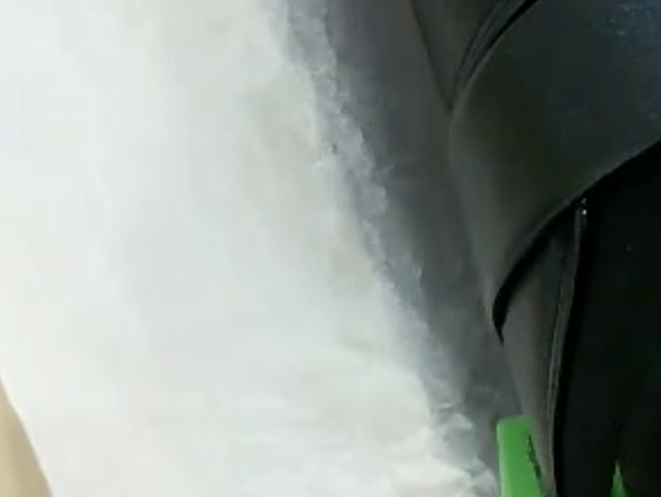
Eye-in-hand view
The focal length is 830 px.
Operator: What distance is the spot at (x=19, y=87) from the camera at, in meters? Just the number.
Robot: 0.205
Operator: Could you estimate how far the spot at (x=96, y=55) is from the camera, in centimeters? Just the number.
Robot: 17.7
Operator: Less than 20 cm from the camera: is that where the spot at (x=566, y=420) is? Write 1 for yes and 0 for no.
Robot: 1
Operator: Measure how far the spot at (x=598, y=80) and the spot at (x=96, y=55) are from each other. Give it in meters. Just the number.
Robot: 0.126
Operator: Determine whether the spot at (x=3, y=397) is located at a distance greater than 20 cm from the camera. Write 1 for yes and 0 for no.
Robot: 1
